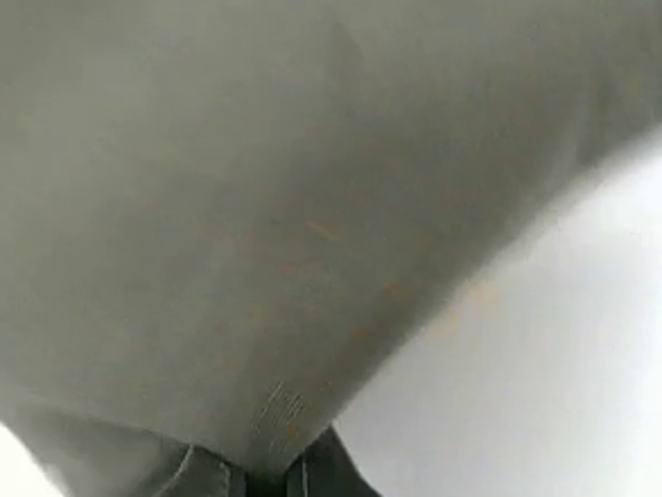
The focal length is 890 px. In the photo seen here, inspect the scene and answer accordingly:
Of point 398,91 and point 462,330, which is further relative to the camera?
point 462,330

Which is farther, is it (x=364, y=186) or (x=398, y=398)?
(x=398, y=398)

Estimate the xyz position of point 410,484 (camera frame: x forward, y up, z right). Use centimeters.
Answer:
(27.8, -7.4, 2.5)

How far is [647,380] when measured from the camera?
255 mm

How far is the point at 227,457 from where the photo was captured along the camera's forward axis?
115 mm

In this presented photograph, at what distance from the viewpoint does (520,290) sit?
0.27 meters

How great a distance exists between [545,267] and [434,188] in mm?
74

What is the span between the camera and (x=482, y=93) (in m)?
0.21

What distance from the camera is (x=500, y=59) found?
21.0 centimetres

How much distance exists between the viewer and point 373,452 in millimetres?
281

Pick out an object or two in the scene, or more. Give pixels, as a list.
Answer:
- pillow [181, 193]

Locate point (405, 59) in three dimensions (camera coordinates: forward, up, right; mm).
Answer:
(209, 43, 17)

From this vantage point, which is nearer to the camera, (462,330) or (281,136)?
(281,136)

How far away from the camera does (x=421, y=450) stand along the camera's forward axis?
0.906ft

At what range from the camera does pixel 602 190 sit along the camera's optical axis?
259 mm

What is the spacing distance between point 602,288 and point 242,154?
117 millimetres

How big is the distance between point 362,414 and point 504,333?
52 millimetres

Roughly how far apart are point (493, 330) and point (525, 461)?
40 millimetres
